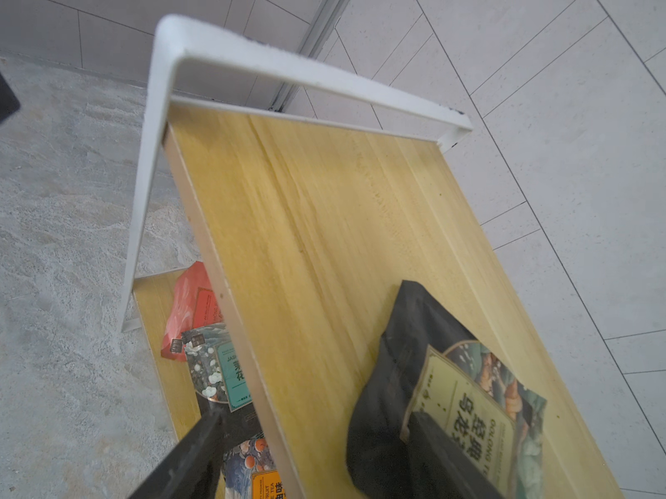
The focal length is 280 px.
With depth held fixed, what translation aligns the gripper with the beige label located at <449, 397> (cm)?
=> 4.8 right, 0.3 up
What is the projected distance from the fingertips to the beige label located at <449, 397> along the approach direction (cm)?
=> 0.8
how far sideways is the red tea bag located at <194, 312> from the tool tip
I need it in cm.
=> 10.2 left
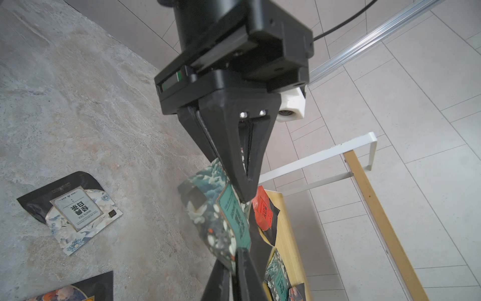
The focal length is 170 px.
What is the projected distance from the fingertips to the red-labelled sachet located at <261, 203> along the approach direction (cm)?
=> 18.9
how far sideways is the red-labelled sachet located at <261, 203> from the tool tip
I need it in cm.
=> 5.1 right
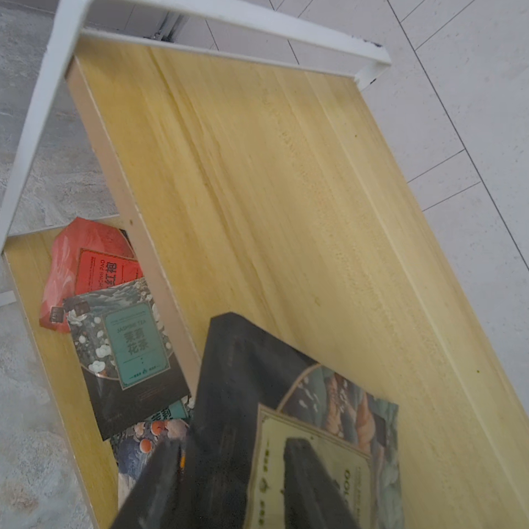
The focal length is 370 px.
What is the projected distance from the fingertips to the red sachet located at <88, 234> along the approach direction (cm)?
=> 18.9
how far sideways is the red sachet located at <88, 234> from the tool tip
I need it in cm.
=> 11.0 left
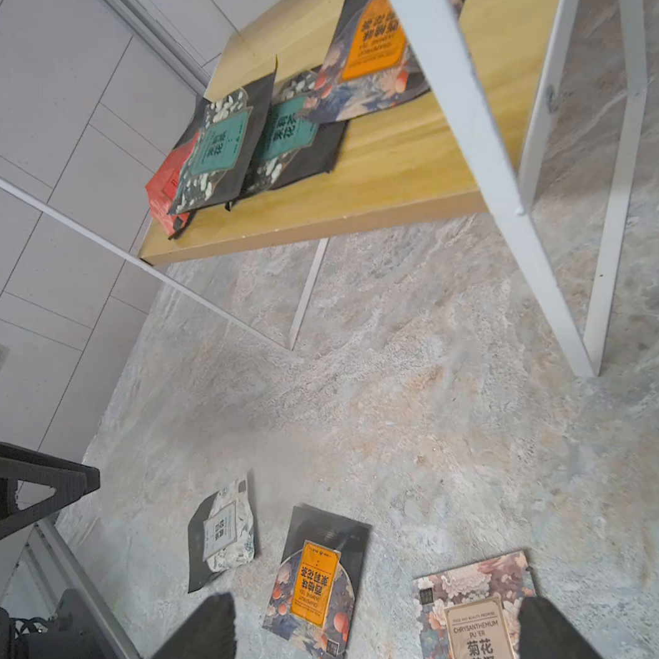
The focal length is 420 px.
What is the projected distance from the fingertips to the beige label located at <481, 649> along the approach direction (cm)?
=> 8.7
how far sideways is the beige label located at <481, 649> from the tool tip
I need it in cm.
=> 6.0 right
